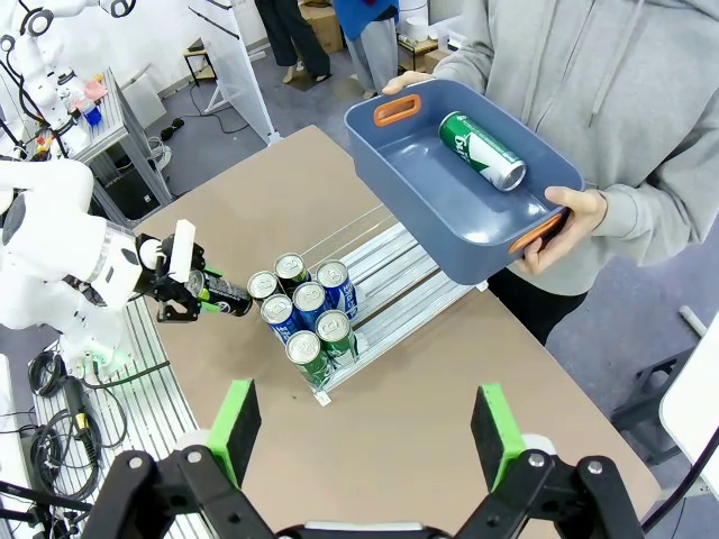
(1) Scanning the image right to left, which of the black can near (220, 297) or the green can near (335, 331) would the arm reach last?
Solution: the black can
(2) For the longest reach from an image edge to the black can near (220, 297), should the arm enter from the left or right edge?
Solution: right
